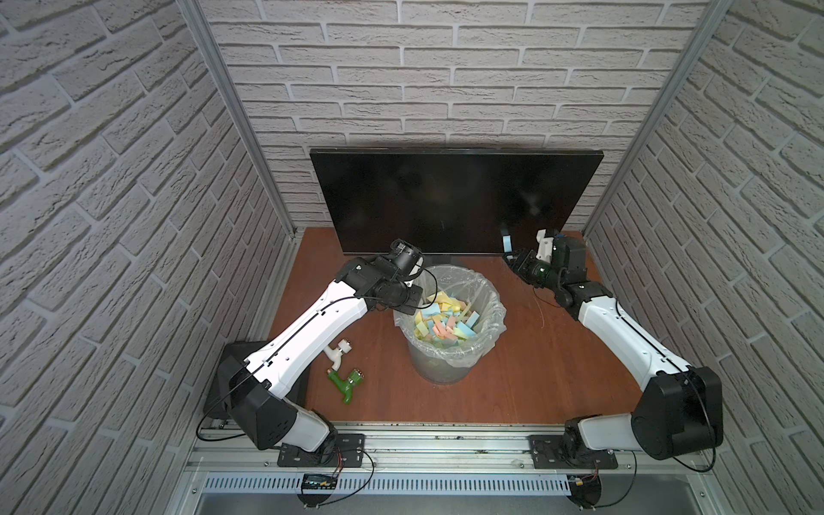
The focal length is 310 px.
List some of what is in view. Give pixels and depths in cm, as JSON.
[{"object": "left controller board", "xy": [309, 481], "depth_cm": 73.4}, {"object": "white plastic faucet", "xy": [334, 355], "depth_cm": 89.6}, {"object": "black flat monitor", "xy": [451, 201], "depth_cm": 97.7}]
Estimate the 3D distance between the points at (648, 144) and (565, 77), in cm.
35.1
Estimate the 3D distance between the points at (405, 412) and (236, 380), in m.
0.516
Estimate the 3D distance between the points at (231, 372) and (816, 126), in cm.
100.2
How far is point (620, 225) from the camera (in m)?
1.067
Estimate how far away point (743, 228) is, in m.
0.649
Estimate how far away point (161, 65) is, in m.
0.637
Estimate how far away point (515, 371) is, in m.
0.886
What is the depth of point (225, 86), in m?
0.822
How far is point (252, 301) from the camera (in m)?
1.006
